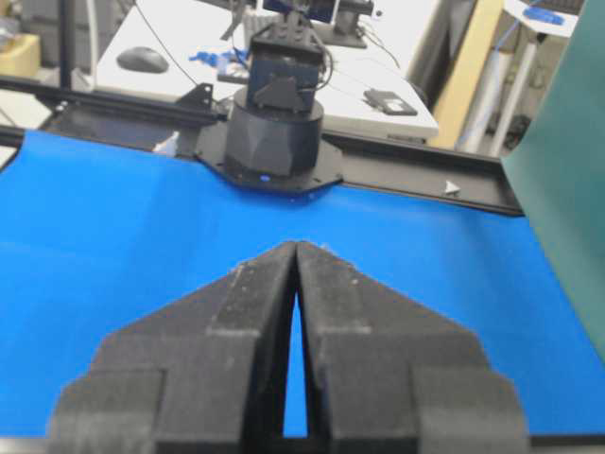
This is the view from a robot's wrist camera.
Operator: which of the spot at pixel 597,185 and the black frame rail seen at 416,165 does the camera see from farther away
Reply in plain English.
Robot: The black frame rail seen at 416,165 is the farther one.
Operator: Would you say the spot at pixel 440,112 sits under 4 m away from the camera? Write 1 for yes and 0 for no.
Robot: 1
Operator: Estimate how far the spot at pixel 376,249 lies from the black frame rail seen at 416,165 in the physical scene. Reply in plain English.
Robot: They're about 0.239 m apart.
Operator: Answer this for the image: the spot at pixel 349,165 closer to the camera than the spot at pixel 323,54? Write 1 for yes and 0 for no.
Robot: 0
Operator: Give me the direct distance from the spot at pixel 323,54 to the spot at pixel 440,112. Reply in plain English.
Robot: It comes to 1.565 m.
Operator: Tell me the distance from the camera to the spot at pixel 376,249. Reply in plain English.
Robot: About 0.715 m from the camera.
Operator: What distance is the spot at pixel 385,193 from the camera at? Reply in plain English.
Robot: Its depth is about 0.826 m.
